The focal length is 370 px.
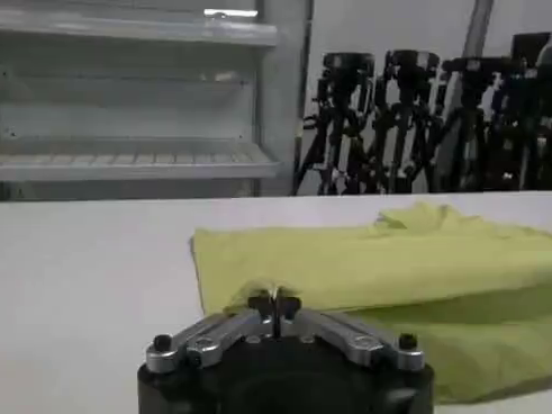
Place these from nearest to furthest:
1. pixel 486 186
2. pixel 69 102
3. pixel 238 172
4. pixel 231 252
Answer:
pixel 231 252
pixel 238 172
pixel 69 102
pixel 486 186

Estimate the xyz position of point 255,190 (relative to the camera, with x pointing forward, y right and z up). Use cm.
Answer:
(142.2, -8.0, 6.2)

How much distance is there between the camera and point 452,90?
1553 mm

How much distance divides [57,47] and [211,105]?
53.6cm

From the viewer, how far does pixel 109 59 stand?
1.22m

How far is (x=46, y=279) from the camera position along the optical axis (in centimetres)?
35.3

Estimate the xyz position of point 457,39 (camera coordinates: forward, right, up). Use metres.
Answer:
(1.803, 0.846, 0.784)

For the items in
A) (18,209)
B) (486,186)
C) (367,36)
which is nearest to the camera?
(18,209)

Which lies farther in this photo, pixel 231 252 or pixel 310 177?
pixel 310 177

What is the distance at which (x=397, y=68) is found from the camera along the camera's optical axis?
1348 mm

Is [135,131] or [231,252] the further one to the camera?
[135,131]

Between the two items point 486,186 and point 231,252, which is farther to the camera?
point 486,186

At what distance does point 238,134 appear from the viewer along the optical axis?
1417 millimetres

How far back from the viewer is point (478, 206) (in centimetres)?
68.4

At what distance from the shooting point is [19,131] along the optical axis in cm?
120.7

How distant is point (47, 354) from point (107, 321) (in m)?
0.05

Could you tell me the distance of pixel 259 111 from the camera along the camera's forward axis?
53.06 inches

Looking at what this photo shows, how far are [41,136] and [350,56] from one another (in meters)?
1.07

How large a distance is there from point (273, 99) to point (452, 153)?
80.3 centimetres

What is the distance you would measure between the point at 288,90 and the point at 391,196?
0.49 meters

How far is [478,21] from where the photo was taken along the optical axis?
1781mm

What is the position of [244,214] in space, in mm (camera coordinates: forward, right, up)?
(560, -49, -11)

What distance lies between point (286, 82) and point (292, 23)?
0.496ft
